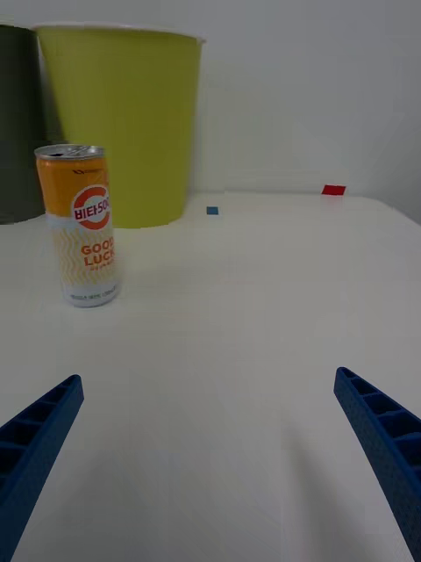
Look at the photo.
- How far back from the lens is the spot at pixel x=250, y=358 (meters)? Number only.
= 0.264
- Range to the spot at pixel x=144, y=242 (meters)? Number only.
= 0.439
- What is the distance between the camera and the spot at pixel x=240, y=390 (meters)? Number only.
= 0.236
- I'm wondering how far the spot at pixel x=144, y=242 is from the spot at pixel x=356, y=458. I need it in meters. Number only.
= 0.331
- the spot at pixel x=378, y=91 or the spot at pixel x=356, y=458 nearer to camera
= spot at pixel x=356, y=458
